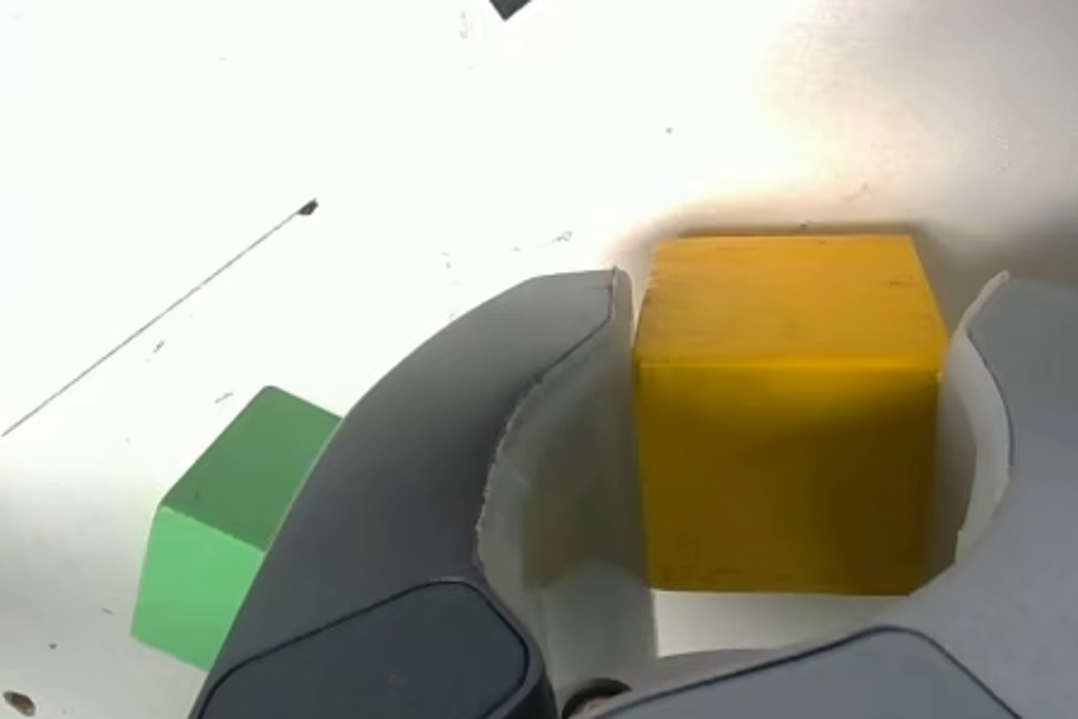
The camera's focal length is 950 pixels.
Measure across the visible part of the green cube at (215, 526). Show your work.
True span ≈ 5.5 cm
Opposite edges: (153, 645), (286, 393)
Span in pixels = sqrt((286 - 153)^2 + (645 - 393)^2) = 285 px
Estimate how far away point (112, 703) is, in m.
0.27
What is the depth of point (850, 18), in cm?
14.2
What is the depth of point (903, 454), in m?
0.12
